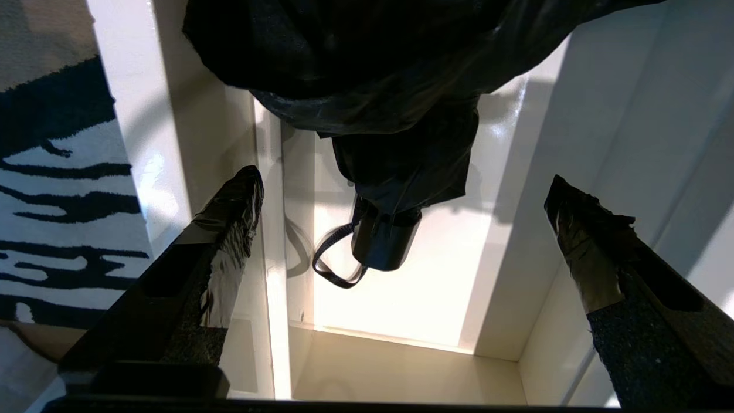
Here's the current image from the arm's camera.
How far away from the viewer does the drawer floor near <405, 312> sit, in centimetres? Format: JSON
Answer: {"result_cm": 31.0}
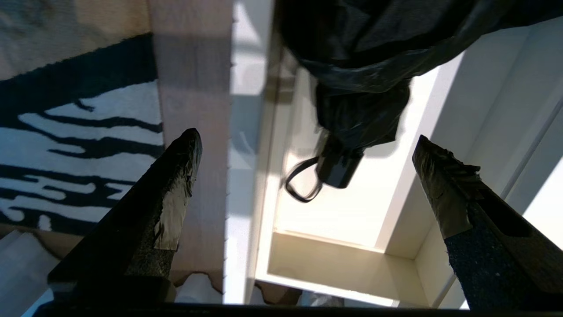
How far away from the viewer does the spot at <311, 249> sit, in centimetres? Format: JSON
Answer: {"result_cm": 35.7}
